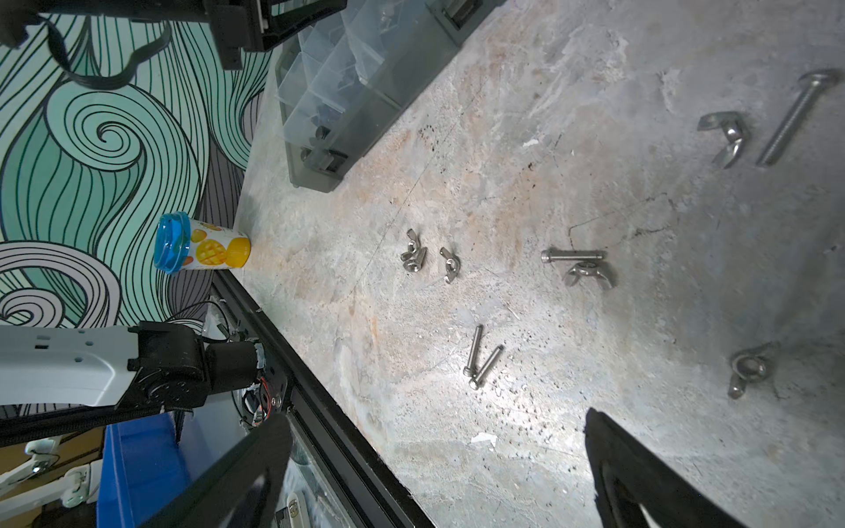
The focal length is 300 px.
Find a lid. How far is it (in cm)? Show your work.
Position in the image: (174, 224)
Edges: (167, 272), (177, 212)
Size in pixels = √((177 − 167)² + (272 − 212)²) = 61 px
Physical size ≈ 9.0 cm
Depth = focal length × physical size / size in pixels = 300 × 9.0 / 61 = 44.3 cm
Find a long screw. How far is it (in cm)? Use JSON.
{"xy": [476, 339], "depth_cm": 22.3}
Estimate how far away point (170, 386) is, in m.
0.34
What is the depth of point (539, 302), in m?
0.20
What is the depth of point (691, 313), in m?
0.15
